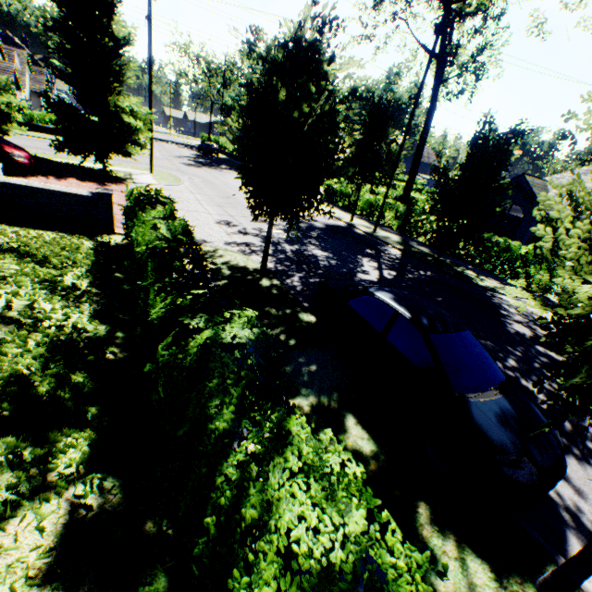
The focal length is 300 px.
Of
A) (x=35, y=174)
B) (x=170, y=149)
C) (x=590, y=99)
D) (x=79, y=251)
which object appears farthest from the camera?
(x=170, y=149)

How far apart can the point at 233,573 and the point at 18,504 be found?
6.48 ft

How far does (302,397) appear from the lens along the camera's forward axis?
16.5ft

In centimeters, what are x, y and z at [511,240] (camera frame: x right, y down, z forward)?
(1625, -421, 2227)

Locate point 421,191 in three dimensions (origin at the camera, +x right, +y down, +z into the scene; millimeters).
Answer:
(23951, -20062, 56562)

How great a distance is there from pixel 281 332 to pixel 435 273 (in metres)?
9.92

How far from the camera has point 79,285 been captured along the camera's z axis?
19.5 ft

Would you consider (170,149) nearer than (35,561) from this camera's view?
No

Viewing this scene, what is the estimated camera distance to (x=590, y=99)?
235cm

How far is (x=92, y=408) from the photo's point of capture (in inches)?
139

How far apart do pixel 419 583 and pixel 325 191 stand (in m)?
27.2

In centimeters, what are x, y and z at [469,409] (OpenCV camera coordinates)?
(237, 155, 405)

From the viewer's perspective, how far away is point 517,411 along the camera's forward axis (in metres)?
4.33

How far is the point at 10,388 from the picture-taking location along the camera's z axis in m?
3.19

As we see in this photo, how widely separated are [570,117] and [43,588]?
214 inches

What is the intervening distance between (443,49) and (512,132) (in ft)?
36.5

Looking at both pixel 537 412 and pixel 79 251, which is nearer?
pixel 537 412

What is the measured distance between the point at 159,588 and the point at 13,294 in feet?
15.0

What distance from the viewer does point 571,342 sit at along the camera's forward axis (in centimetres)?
271

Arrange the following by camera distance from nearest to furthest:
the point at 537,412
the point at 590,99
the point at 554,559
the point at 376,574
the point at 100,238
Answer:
1. the point at 590,99
2. the point at 376,574
3. the point at 554,559
4. the point at 537,412
5. the point at 100,238

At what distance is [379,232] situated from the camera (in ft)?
61.7

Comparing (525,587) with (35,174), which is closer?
(525,587)

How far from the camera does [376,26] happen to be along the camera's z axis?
23.7 m
